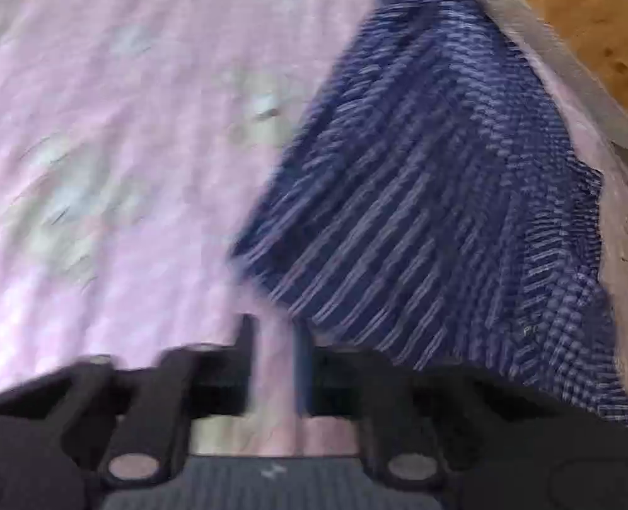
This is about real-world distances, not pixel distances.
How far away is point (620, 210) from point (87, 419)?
747mm

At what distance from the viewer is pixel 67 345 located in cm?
16.3

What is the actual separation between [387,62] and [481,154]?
4.30 inches

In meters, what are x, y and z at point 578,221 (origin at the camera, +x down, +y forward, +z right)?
(-0.031, 0.462, 0.294)

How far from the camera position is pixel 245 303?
21.3 centimetres

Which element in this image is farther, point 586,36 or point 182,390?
point 586,36

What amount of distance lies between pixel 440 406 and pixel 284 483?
1.41 inches

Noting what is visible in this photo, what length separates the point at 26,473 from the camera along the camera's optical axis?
0.173ft

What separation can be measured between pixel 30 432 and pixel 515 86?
1.709 feet

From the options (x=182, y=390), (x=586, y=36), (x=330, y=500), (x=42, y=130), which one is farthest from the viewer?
(x=586, y=36)

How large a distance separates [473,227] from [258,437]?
215mm

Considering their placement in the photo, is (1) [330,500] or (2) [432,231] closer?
(1) [330,500]

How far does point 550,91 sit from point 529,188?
0.223 m

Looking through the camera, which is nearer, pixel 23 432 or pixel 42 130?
pixel 23 432

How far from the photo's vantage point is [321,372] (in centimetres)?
10.1

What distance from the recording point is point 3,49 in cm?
16.6

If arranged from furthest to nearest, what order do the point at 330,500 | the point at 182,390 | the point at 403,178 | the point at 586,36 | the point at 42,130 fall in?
1. the point at 586,36
2. the point at 403,178
3. the point at 42,130
4. the point at 182,390
5. the point at 330,500

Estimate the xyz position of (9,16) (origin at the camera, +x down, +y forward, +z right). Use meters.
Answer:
(-0.113, 0.169, -0.145)

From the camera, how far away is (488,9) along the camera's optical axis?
0.462 m

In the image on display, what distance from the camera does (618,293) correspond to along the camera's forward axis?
507 mm

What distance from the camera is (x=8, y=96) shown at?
0.542ft

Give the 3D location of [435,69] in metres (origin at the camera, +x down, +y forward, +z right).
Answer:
(-0.153, 0.365, 0.104)

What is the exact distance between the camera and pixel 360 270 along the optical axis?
251 millimetres
